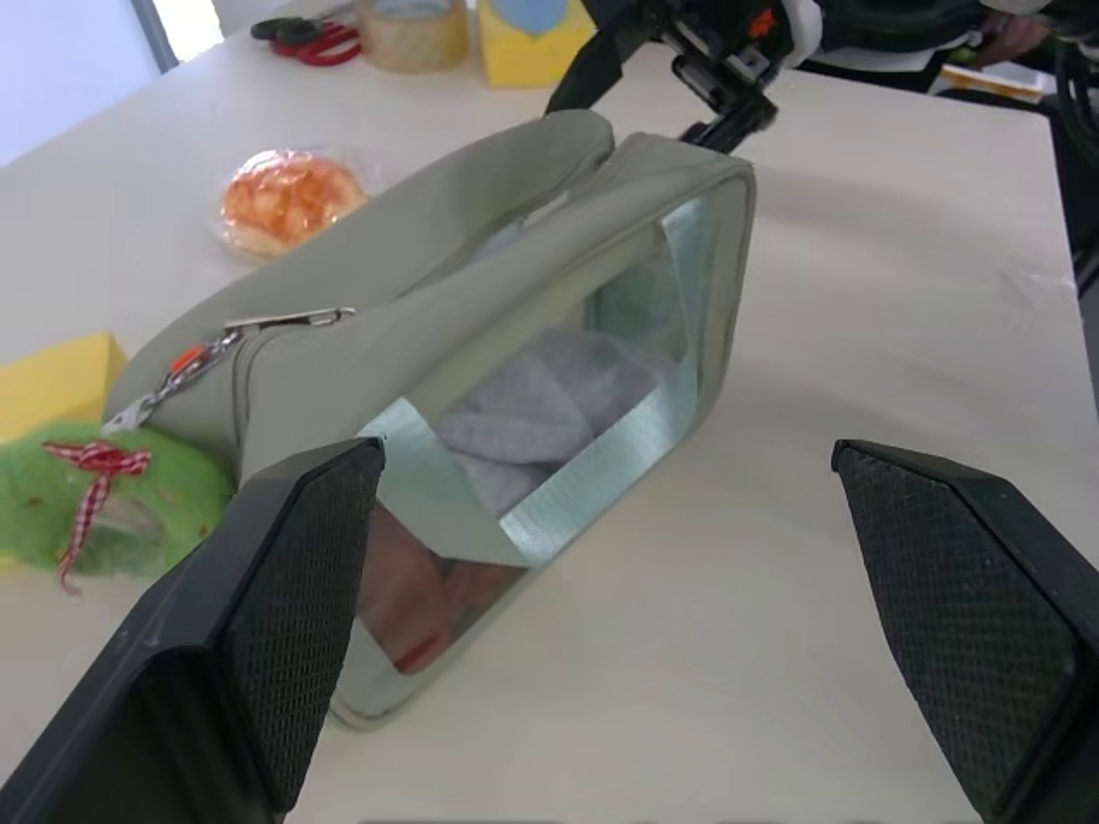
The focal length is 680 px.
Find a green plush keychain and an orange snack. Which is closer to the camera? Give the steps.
Green plush keychain: at (124, 502), depth ≈ 19.0 cm
Orange snack: at (284, 196), depth ≈ 43.2 cm
Compare the depths: 19.0 < 43.2
Answer: green plush keychain
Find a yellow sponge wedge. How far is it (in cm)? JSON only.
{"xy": [62, 381], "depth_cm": 31.5}
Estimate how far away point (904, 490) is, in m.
0.084
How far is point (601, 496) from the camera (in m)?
0.304
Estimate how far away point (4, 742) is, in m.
0.257
